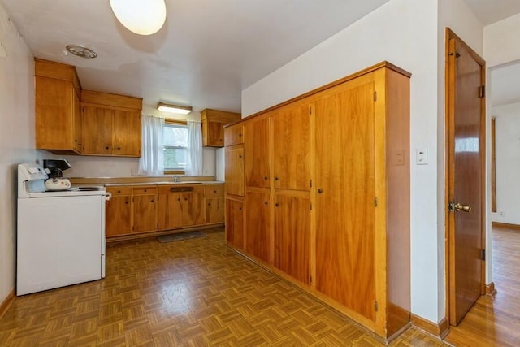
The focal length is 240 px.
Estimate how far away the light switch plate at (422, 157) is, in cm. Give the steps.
Edges: (421, 148), (421, 164)
Real size ≈ 11.8 cm
Apparent size = 164 − 148 = 16 px
Depth = focal length × real size ÷ apparent size = 240 × 11.8 ÷ 16 = 177.0 cm
